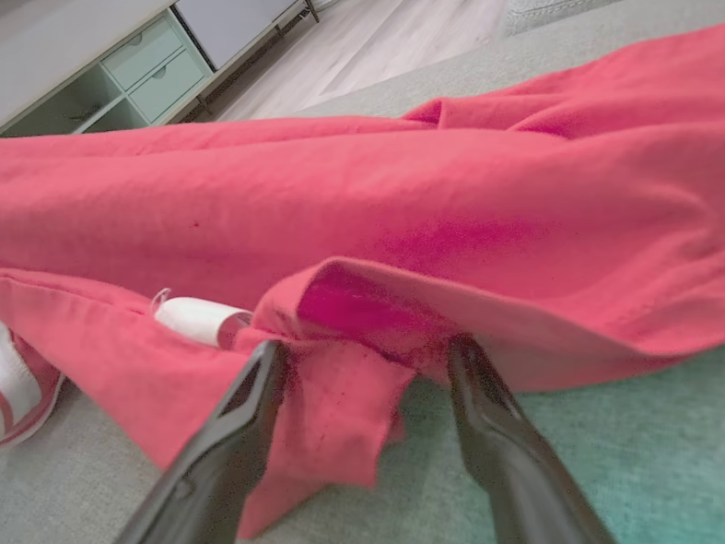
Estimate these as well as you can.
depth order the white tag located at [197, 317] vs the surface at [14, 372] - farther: surface at [14, 372]
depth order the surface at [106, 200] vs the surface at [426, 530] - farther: surface at [106, 200]
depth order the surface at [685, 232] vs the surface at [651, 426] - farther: surface at [685, 232]
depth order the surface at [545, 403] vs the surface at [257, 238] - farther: surface at [257, 238]
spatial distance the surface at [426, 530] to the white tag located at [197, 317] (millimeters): 86
